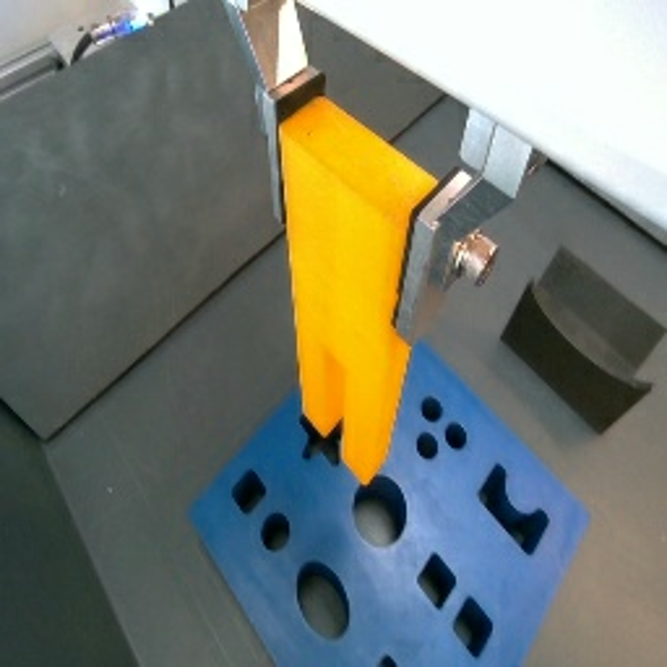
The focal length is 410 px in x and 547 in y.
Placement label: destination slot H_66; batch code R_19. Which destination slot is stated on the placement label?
The stated destination slot is H_66.
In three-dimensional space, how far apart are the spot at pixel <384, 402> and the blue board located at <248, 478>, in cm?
20 centimeters
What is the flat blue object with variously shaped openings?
It is a board with cut-out holes, resembling a shape-sorting board.
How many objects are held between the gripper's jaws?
One object.
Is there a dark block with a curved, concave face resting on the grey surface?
Yes, a dark block with a curved, concave face is resting on the grey surface.
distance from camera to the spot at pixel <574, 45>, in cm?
6 centimeters
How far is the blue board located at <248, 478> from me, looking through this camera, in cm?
34 centimeters
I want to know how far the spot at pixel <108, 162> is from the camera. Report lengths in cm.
39 centimeters
